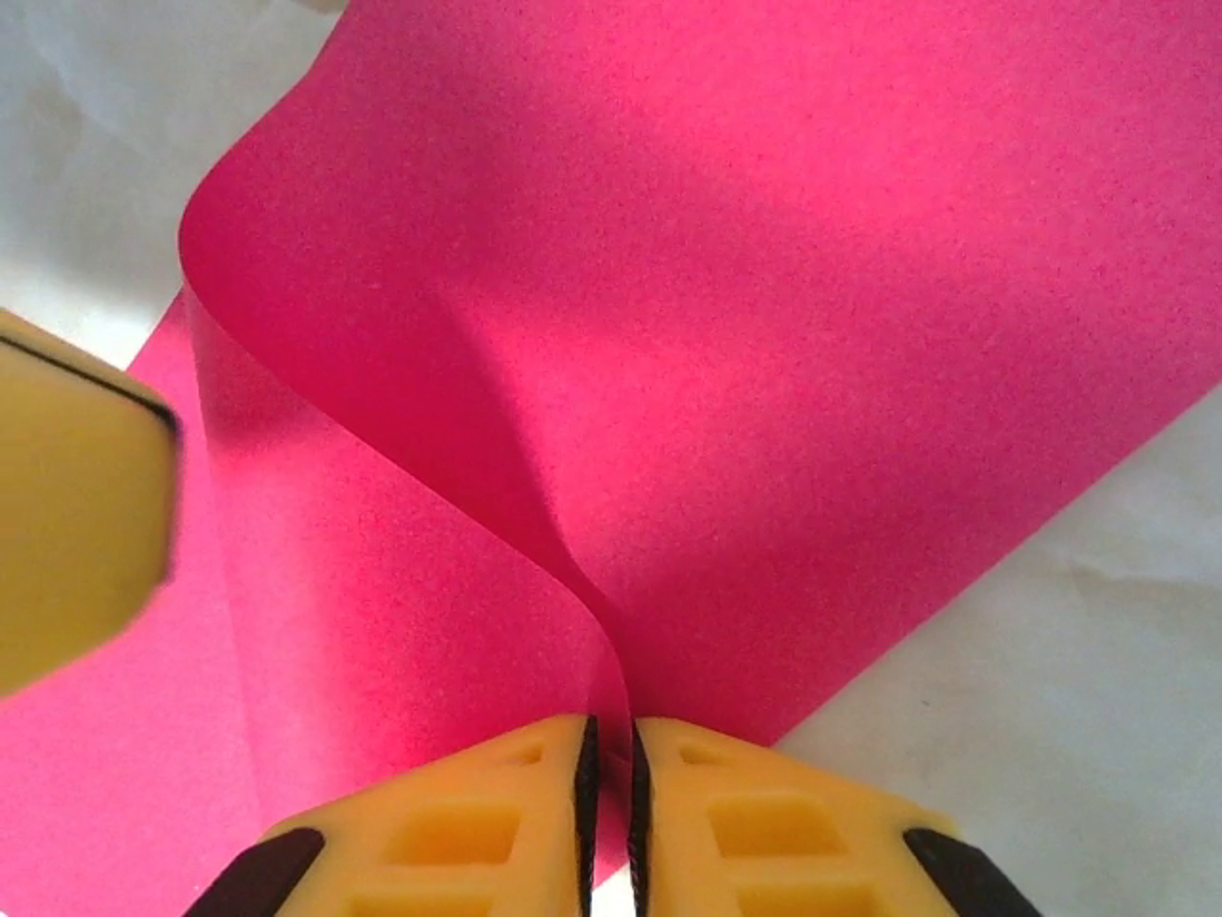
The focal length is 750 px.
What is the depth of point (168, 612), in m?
0.111
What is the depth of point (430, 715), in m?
0.097
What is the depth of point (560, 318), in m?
0.085
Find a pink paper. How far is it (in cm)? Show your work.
Pixel: (652, 344)
Edge pixels: (203, 411), (1179, 411)
Apparent size = 1179 − 203 = 976 px
True size ≈ 11.4 cm
Depth = focal length × true size ÷ apparent size = 750 × 11.4 ÷ 976 = 8.8 cm
